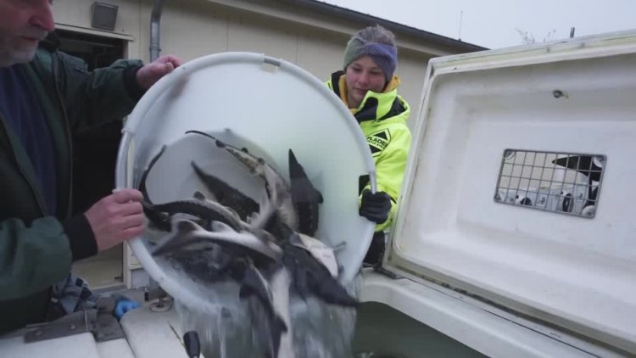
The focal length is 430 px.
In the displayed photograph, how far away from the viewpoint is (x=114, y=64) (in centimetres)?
142

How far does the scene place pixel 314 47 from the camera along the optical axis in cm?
433

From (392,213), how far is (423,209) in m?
0.12

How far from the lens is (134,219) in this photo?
981mm

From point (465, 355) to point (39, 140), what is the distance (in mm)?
1453

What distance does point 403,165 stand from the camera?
1.80m

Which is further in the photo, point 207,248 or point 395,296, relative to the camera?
point 395,296

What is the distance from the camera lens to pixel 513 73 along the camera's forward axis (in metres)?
1.37

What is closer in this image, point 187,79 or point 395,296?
point 187,79

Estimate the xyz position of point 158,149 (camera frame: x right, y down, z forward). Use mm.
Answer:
(-503, -92, 1341)

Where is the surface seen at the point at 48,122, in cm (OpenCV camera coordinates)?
(-71, -15, 113)

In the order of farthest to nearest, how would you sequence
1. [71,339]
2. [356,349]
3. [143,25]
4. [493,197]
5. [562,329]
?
[143,25] > [356,349] > [493,197] > [562,329] > [71,339]

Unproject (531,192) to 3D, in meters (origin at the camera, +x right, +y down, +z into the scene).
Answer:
(0.69, 0.04, 1.38)

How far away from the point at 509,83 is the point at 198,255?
3.70 ft

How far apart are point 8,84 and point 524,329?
1.53 m

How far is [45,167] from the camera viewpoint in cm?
112

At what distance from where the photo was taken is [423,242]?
1.59m

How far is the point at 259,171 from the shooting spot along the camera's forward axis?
60.4 inches

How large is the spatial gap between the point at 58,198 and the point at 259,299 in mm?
628

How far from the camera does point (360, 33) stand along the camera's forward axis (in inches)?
74.6

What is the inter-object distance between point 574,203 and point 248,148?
3.51 ft

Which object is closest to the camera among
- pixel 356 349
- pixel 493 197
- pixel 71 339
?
pixel 71 339
